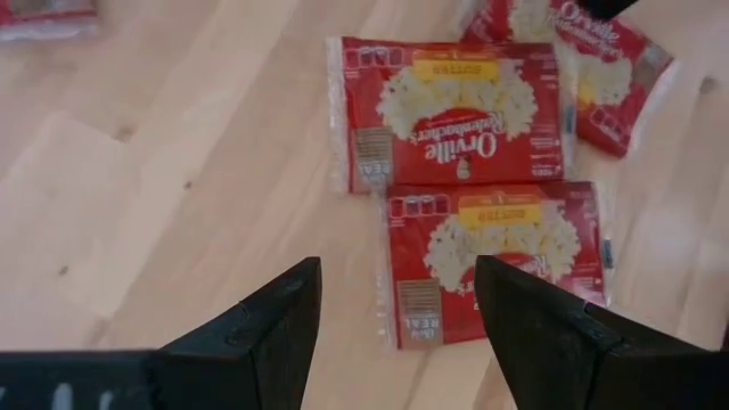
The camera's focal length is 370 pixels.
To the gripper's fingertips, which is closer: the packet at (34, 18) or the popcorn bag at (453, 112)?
the popcorn bag
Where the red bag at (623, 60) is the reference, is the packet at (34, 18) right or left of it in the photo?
left
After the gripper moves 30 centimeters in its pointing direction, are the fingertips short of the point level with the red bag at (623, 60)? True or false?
false
